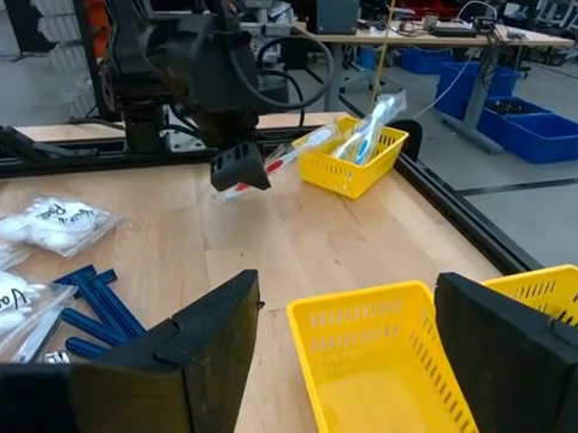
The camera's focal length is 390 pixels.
Estimate how far pixel 46,254 lies from pixel 364,24 in the physical scene. I need it in centimeters. Digits only. -> 226
Check: pixel 479,17 nearer than 160 cm to camera? -> no
Range to pixel 184,276? I need it in centimeters. Digits only. -> 39
Need depth of pixel 172,285 from the camera. I need it in centimeters. Digits only. -> 38
Check which of pixel 364,24 and pixel 46,254 is farther from the camera. -> pixel 364,24
Tell me the distance between the camera and pixel 546,118. I need it in centimeters. Digits only. -> 279
Could you estimate how far pixel 559,241 is from the camera? I need it in centimeters. Digits only. -> 188
